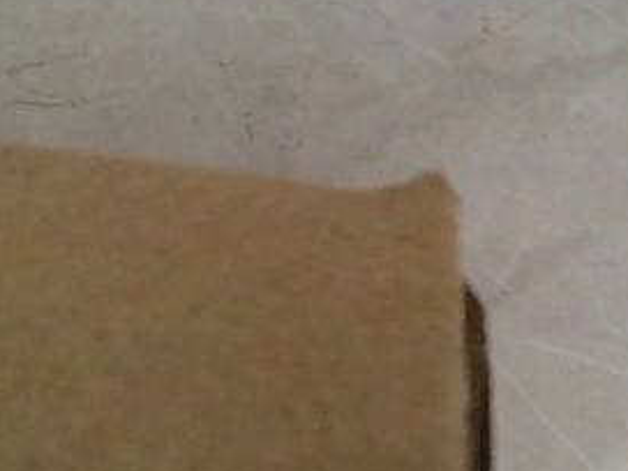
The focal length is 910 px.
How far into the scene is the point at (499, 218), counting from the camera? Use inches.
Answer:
5.6
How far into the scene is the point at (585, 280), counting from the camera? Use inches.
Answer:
5.7
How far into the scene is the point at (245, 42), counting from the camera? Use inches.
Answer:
5.4
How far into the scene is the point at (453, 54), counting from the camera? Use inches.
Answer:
5.4
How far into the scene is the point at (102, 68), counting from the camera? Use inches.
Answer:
5.4
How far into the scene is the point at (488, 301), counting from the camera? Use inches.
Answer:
5.7
